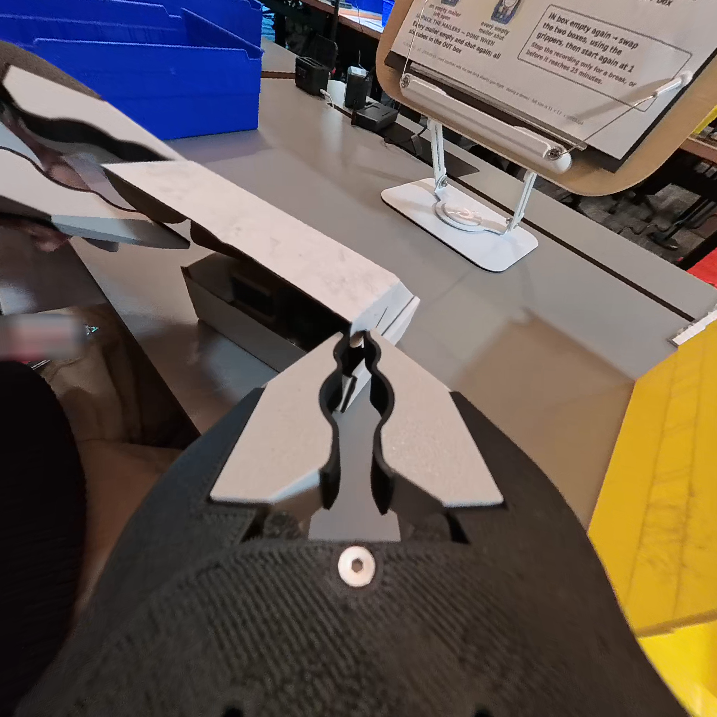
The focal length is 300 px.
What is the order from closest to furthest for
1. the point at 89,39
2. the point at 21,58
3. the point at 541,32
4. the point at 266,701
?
1. the point at 266,701
2. the point at 21,58
3. the point at 541,32
4. the point at 89,39

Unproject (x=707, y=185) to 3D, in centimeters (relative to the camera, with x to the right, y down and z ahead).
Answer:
(141.6, -70.1, 122.0)

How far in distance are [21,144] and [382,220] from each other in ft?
1.149

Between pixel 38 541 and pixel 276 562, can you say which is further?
pixel 38 541

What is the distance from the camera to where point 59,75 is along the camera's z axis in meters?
0.172

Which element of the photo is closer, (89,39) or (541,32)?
(541,32)

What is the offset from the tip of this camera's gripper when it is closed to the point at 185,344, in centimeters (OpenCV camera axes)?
(-14.1, 0.3, 9.2)

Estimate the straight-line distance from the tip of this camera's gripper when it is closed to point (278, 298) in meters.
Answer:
0.073

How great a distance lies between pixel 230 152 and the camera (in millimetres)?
457

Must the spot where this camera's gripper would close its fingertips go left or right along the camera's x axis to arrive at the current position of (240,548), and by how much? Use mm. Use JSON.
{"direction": "left", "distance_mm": 20}

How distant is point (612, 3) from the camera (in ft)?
0.826

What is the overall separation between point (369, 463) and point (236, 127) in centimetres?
57.5

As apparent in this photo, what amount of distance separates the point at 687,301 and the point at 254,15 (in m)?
1.022

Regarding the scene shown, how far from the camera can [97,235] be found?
0.176 metres

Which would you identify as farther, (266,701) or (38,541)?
(38,541)

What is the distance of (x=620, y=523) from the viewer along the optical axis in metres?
0.193

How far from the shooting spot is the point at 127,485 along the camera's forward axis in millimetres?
247

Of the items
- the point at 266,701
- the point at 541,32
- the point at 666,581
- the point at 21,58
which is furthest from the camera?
the point at 541,32

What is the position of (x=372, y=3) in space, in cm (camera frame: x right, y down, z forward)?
(9.0, -221.9, 188.3)

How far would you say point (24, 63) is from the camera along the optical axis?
0.545ft

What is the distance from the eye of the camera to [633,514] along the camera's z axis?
0.188 meters

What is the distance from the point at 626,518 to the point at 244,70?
2.216ft

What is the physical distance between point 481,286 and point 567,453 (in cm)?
21.3

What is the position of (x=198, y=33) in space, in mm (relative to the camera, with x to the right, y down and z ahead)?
(-269, -547, 507)

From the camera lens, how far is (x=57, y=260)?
70.9 cm

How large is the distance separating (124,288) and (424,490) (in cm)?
31.3

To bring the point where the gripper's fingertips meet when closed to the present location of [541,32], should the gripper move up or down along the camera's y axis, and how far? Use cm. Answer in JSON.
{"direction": "up", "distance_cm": 28.8}
